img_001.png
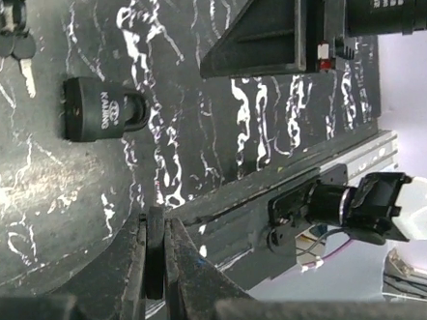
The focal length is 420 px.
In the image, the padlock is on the left.
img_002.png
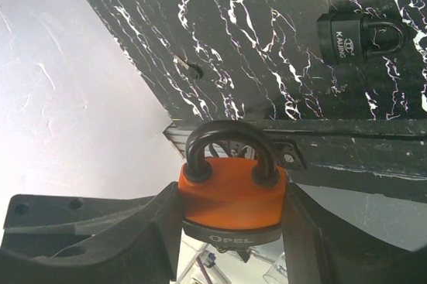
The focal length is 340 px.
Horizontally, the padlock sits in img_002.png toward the right.
